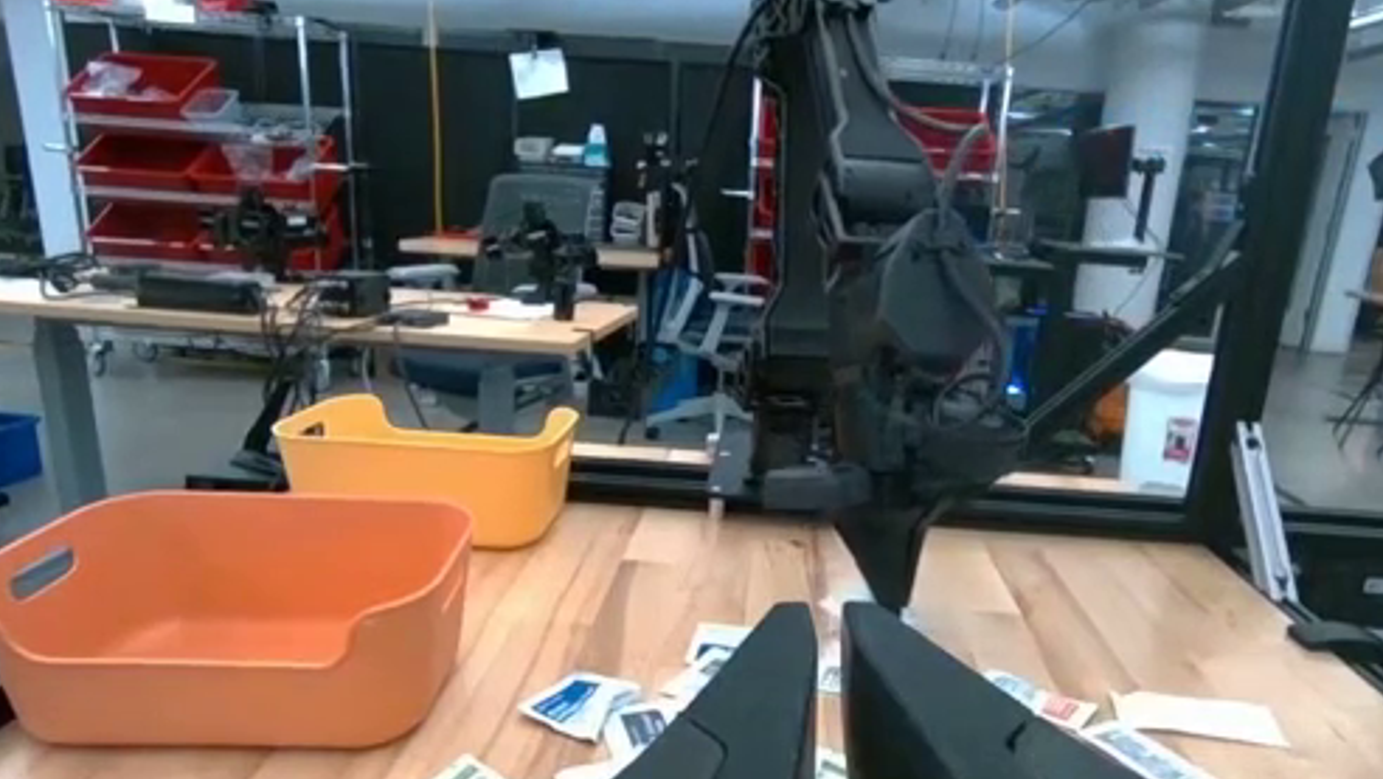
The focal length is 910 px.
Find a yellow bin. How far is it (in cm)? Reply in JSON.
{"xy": [358, 456], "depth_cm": 62.6}
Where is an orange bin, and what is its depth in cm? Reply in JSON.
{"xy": [200, 620], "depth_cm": 50.9}
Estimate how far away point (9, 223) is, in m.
4.31
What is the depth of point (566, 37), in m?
4.52
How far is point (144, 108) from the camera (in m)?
4.18
